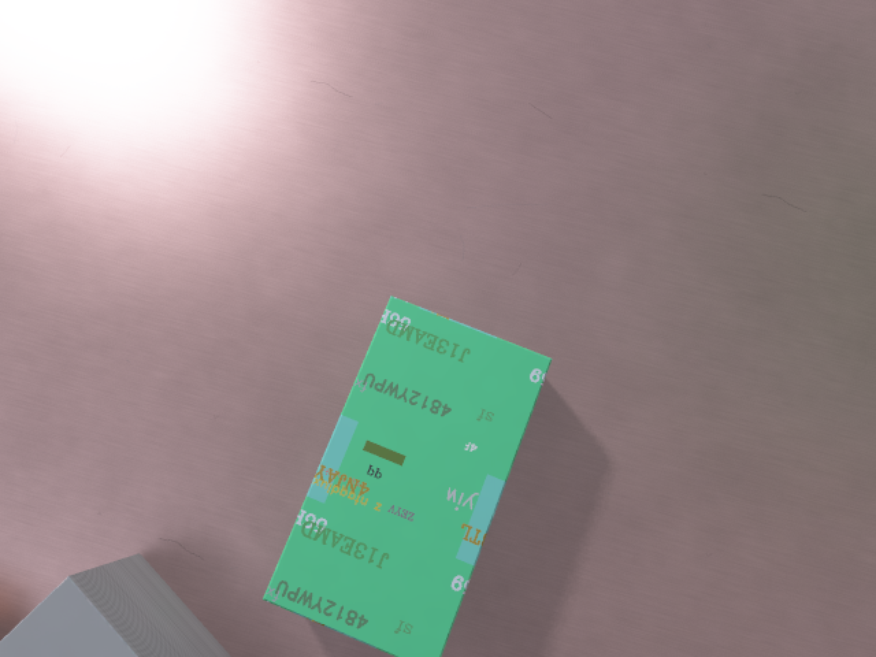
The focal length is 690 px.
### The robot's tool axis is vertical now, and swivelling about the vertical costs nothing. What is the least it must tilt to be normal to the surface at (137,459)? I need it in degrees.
0 degrees

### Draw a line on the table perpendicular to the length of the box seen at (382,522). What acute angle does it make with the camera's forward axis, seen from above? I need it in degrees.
68 degrees

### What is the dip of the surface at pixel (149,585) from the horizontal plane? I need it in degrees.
90 degrees

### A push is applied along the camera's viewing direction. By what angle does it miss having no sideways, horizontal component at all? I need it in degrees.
11 degrees

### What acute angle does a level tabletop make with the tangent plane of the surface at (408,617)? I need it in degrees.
0 degrees

